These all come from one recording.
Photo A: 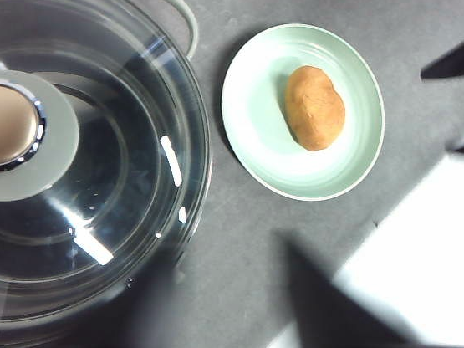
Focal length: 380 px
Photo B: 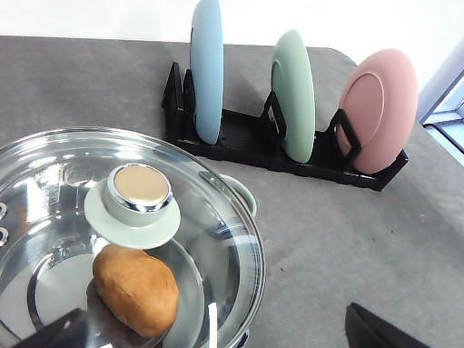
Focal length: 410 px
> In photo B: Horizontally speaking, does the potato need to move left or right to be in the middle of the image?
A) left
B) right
B
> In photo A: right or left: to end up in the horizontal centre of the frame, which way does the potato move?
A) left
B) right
A
